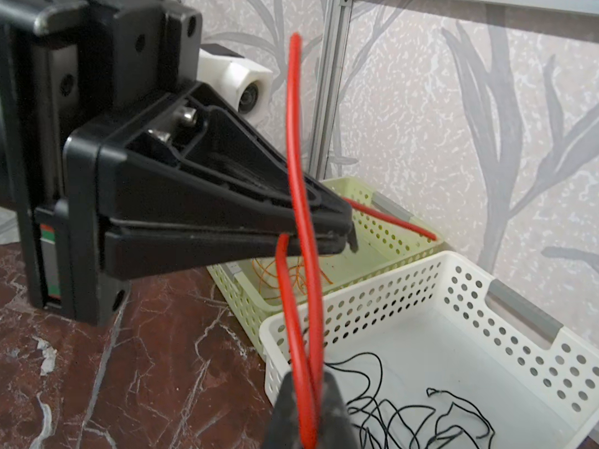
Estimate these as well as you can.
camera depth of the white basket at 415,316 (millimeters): 493
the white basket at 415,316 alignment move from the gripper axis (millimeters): right by 151 / down by 291
